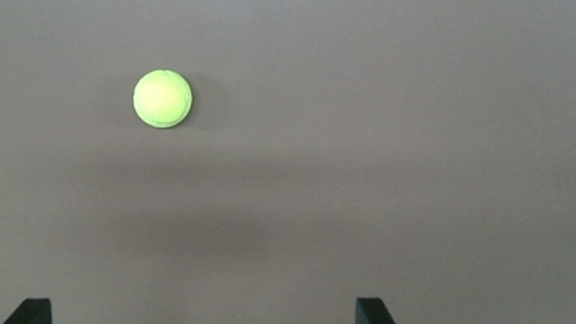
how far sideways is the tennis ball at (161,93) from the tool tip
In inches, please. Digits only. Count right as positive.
-2.9

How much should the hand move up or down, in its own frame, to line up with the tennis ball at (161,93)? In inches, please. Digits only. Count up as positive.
1.8

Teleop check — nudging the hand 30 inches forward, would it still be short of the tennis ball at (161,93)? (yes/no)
No.

